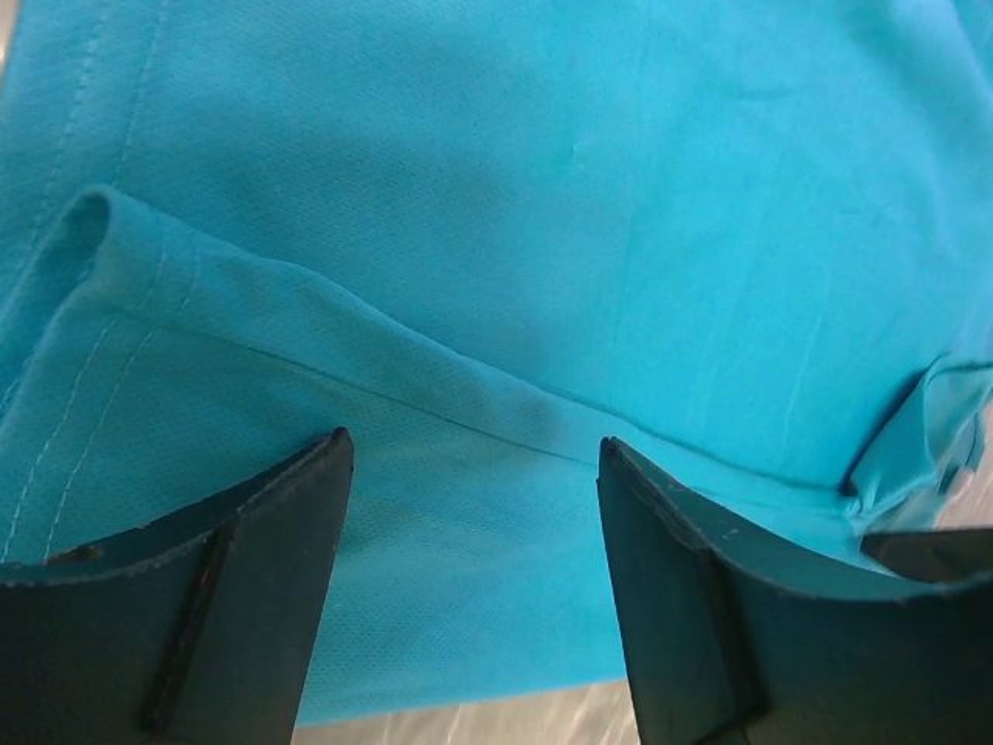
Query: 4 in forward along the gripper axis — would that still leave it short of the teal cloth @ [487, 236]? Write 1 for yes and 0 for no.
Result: 0
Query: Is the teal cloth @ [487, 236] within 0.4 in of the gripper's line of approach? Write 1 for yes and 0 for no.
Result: 0
